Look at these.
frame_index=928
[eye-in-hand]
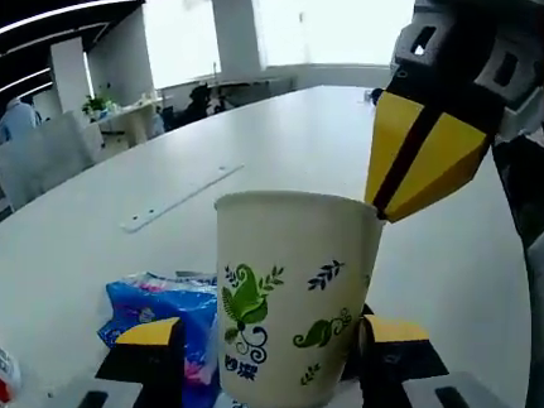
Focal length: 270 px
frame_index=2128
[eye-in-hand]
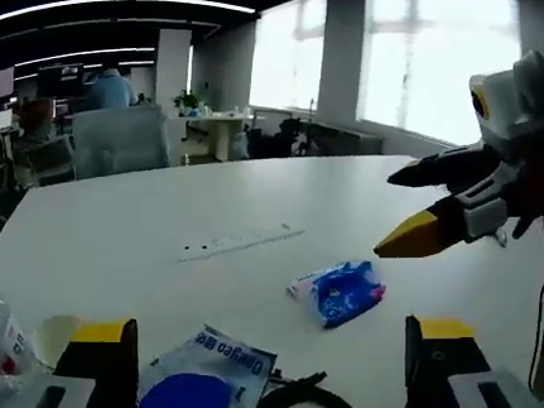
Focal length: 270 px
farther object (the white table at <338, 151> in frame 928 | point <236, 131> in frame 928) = point <236, 131> in frame 928
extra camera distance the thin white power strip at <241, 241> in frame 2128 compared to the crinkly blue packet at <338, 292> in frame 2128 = 0.14 m
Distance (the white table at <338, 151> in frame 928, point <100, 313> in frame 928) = 0.58 m
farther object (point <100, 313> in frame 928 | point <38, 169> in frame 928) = point <38, 169> in frame 928
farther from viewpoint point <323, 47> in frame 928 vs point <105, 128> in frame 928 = point <105, 128> in frame 928
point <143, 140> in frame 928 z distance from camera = 3.53 m
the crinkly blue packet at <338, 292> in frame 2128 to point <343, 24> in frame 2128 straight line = 3.24 m
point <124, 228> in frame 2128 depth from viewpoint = 0.52 m
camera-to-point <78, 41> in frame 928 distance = 3.66 m
